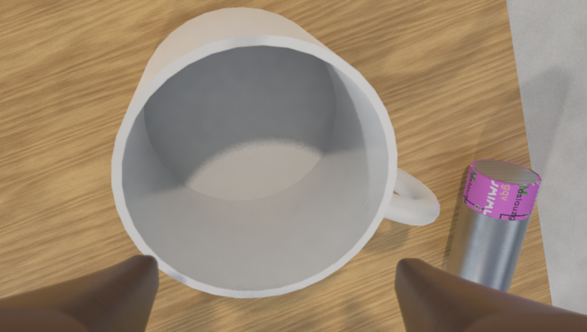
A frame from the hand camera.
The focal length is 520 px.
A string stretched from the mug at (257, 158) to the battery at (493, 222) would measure 4.5 inches.
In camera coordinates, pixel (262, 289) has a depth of 7.2 inches.
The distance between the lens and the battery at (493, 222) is 9.6 inches.
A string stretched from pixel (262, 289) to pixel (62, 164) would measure 4.4 inches.
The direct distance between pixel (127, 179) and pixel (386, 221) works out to 5.8 inches.
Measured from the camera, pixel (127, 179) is 6.7 inches away.
